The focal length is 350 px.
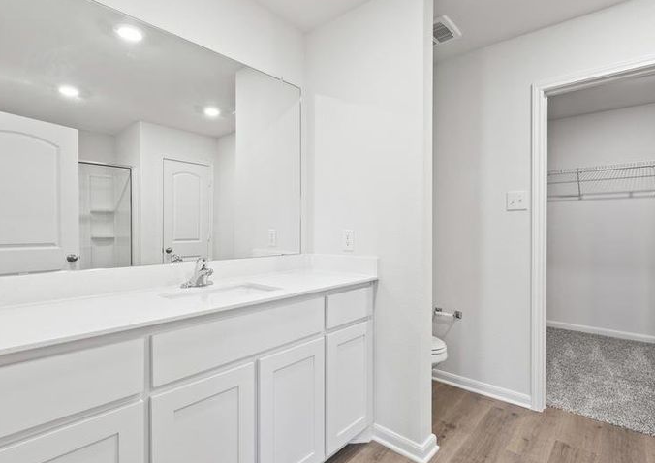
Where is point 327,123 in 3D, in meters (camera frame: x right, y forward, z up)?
(0.01, 2.15, 0.66)

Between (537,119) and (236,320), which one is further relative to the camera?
(537,119)

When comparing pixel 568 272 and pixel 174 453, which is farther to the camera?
pixel 568 272

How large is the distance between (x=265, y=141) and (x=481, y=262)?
64.2 inches

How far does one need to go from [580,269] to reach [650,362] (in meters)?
1.14

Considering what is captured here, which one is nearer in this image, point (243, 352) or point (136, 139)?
point (243, 352)

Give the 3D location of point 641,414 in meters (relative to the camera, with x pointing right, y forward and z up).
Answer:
(1.90, 1.95, -1.10)

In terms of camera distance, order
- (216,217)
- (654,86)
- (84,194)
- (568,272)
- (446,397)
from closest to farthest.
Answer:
(84,194), (216,217), (446,397), (654,86), (568,272)

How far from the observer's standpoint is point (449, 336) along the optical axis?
2.51 metres

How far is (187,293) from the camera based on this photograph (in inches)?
61.9

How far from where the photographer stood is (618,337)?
335cm

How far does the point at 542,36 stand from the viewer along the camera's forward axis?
2.10 meters

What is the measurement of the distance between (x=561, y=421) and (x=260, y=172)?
2.29m

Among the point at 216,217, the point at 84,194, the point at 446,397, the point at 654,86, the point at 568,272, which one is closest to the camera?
the point at 84,194

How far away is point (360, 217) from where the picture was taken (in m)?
1.98

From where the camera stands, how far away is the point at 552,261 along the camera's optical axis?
3823mm

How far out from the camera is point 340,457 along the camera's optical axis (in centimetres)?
175

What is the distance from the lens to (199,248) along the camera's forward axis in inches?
71.6

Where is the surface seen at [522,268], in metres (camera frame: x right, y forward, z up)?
(1.26, 2.15, -0.24)

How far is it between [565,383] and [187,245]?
2694 mm

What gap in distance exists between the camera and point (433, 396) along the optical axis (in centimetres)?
232

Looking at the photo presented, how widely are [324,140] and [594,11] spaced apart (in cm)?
173

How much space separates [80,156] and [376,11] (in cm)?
161
